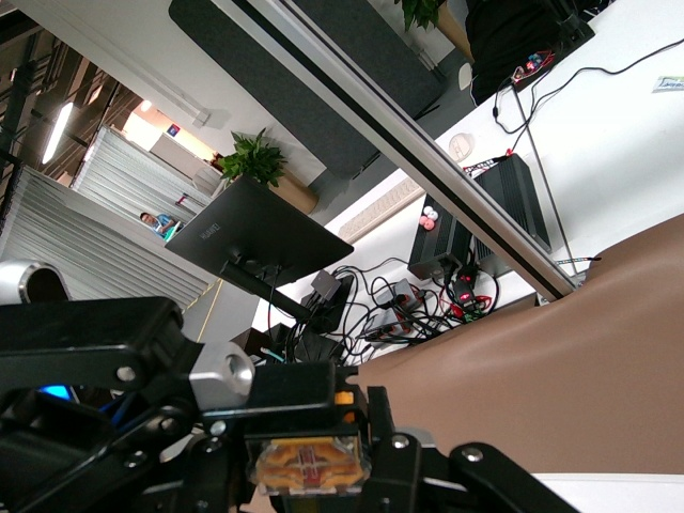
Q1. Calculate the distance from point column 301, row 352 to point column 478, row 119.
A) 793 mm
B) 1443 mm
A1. A)

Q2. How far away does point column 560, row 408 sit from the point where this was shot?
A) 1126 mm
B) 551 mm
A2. B)

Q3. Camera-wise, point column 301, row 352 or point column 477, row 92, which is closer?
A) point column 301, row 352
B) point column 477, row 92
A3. A)

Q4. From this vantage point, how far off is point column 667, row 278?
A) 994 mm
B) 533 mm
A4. B)

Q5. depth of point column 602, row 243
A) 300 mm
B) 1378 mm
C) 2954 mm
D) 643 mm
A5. D)

